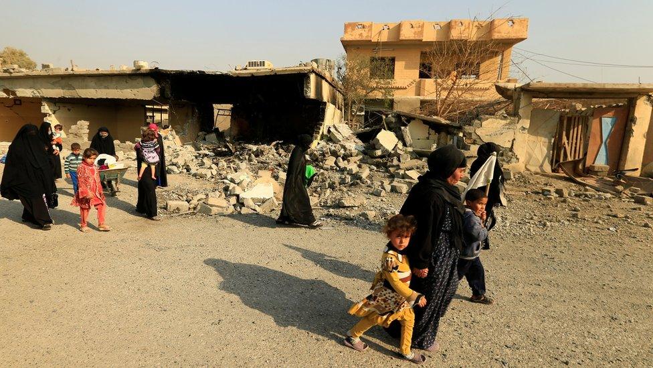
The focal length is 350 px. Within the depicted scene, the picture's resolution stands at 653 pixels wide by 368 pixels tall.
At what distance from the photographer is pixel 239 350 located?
2504 millimetres

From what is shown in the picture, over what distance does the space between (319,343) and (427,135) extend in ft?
33.0

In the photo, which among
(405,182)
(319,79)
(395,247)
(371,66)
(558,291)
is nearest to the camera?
(395,247)

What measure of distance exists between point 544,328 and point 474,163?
1986 millimetres

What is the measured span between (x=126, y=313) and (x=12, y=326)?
771 mm

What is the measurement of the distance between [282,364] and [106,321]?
1.51 metres

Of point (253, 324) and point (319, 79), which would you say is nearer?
point (253, 324)

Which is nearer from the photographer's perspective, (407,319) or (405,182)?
(407,319)

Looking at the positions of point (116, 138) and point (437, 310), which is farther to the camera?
point (116, 138)

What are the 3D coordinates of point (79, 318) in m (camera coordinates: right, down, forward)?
(-1.98, 1.08, 2.81)

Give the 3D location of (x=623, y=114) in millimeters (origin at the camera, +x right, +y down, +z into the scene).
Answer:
(8355, -1940, 9859)

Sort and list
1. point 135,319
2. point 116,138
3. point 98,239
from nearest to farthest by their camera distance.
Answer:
1. point 135,319
2. point 98,239
3. point 116,138

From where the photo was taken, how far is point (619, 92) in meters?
9.34

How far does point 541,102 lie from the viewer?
13172 mm

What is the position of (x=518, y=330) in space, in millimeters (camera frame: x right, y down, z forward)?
(1570, 1196, 2857)

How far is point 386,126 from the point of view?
12305 millimetres

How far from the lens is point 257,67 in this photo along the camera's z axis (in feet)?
39.1

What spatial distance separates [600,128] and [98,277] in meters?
12.4

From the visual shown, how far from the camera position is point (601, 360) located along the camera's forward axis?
99.5 inches

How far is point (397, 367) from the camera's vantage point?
238cm

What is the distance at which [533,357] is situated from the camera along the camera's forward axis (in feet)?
8.30

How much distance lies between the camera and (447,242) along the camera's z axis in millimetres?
2396

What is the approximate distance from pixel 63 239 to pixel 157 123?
13.3m
